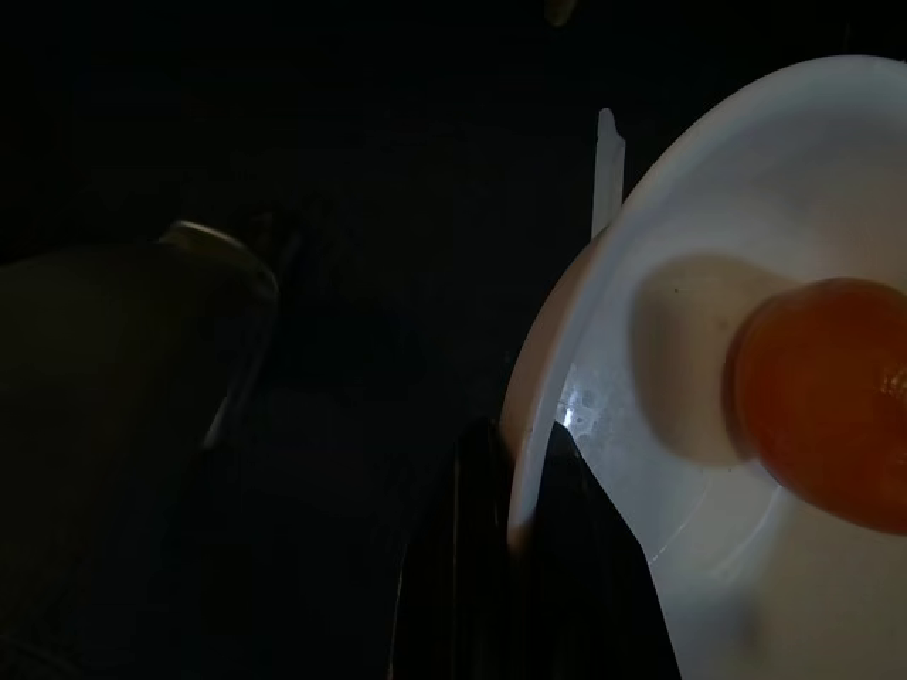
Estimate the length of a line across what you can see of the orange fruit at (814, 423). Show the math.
Physical size ≈ 4.9 cm
Edge pixels: (814, 285), (814, 505)
Apparent size = 505 - 285 = 220 px
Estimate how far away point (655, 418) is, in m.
0.133
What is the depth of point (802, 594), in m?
0.149
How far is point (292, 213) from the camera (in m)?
0.647
